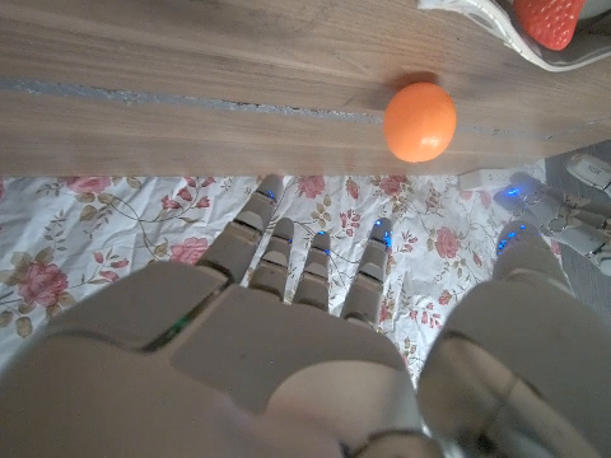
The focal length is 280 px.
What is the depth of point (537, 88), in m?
0.345
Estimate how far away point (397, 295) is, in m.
0.642
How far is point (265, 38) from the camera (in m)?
0.204
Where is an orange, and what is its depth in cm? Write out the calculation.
Pixel: (420, 110)
Opposite edges: (383, 122), (456, 122)
Apparent span = 456 - 383 = 73 px
True span ≈ 7.2 cm
Distance = focal length × true span / apparent span = 280 × 7.2 / 73 = 27.6 cm
